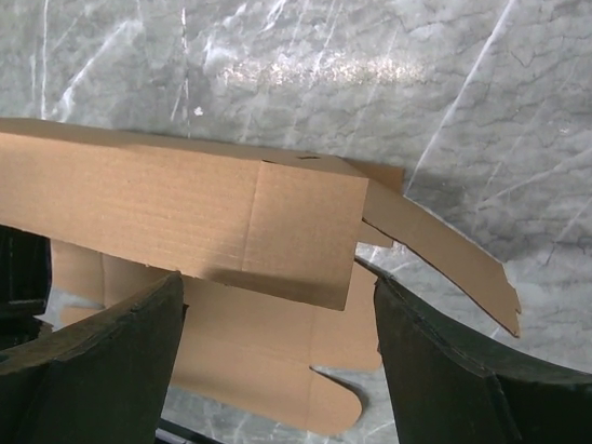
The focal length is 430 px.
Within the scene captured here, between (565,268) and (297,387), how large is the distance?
0.581ft

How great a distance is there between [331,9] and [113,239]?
15.9 centimetres

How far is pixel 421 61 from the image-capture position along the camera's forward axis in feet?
0.691

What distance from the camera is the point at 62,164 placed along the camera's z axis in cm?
17.6

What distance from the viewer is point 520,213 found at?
0.207m

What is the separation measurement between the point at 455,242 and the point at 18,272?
0.242m

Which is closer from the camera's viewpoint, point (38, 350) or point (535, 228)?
point (38, 350)

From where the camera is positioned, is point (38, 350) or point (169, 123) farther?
point (169, 123)

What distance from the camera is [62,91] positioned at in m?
0.320

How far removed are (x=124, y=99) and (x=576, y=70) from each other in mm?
266

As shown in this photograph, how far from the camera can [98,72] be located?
0.301 metres

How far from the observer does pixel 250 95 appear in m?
0.254

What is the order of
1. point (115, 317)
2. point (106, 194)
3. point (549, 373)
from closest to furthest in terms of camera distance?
point (549, 373) → point (115, 317) → point (106, 194)

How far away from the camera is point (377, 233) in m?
0.238

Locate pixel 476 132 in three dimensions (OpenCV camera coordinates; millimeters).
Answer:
(88, -43, 207)

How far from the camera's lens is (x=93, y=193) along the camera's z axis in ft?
0.559

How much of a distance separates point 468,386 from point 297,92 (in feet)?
0.660

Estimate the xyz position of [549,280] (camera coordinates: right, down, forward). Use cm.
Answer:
(12.5, 2.9, 20.8)

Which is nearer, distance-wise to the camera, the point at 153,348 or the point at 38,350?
the point at 38,350

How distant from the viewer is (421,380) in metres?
0.095

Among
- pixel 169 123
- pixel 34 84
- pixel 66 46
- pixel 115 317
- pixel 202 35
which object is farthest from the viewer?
pixel 34 84

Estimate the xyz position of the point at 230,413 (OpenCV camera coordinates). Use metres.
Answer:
(-0.050, 0.147, 0.322)

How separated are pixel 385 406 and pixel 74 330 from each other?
0.219m
